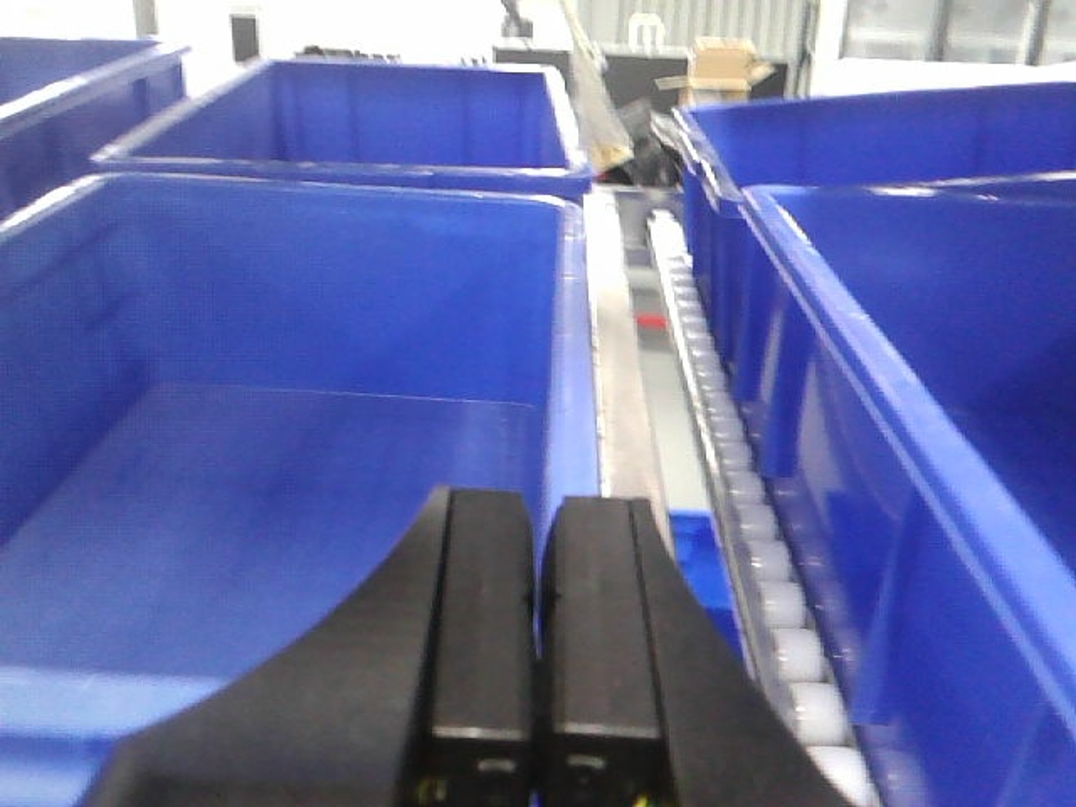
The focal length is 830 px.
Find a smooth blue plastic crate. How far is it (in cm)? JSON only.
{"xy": [327, 121], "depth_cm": 101.2}
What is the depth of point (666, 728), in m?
0.076
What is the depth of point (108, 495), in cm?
51.1
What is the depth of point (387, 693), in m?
0.073
